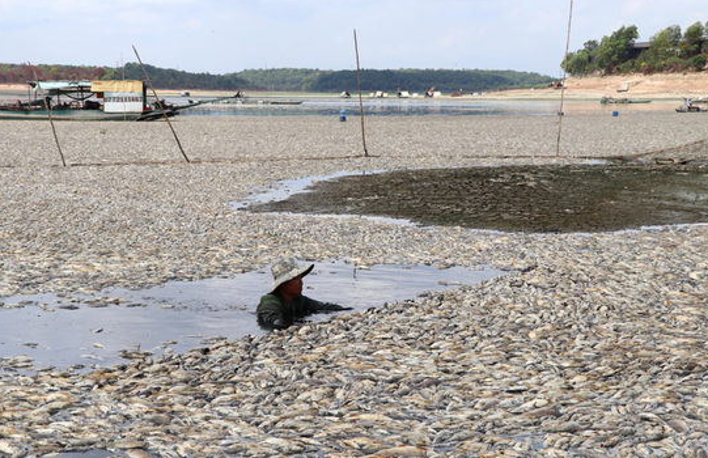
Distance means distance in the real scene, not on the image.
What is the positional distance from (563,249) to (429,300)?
485 cm

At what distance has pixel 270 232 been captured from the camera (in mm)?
15764

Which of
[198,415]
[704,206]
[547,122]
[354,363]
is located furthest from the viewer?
[547,122]

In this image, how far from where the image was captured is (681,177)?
26.4 metres

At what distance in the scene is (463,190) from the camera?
22.9 m

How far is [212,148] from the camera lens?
123ft

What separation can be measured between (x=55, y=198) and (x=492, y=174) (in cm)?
1626

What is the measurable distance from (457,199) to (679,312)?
37.6 ft

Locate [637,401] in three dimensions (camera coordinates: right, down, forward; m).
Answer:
(2.92, 1.77, 6.80)

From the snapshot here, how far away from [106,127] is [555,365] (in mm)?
53492

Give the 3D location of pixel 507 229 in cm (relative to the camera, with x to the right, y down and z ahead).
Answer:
(384, 2, 1665)

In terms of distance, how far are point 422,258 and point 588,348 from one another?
18.1 ft

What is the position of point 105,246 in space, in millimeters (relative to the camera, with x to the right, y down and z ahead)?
(-5309, 378, 14184)

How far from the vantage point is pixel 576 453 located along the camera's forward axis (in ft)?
19.2

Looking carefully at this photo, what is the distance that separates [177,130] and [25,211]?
3724cm

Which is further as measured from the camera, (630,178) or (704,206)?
(630,178)

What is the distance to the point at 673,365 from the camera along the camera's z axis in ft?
25.3

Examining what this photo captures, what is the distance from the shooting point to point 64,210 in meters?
18.2

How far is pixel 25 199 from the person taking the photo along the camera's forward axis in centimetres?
1979

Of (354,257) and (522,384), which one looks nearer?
(522,384)

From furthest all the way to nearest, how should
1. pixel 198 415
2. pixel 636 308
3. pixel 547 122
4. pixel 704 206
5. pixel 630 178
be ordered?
pixel 547 122 → pixel 630 178 → pixel 704 206 → pixel 636 308 → pixel 198 415

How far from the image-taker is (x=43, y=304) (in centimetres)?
1058

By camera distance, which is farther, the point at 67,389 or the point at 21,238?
the point at 21,238
